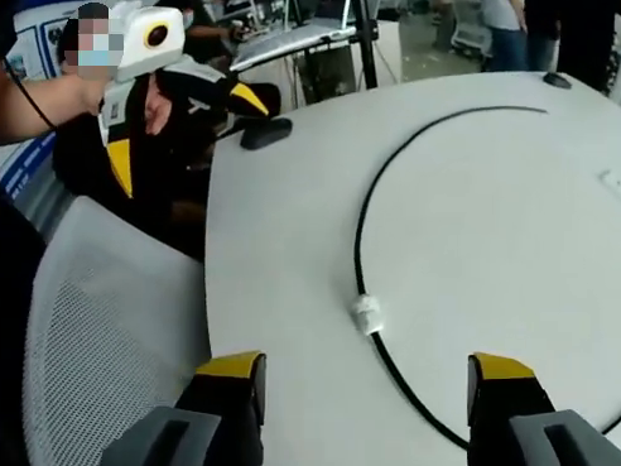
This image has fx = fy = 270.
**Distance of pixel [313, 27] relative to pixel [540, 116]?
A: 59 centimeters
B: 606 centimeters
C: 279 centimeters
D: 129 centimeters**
A

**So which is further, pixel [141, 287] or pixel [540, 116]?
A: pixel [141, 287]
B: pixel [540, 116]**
B

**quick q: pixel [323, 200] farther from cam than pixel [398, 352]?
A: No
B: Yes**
B

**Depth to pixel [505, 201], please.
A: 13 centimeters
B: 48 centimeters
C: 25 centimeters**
C

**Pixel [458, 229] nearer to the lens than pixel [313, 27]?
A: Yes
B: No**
A

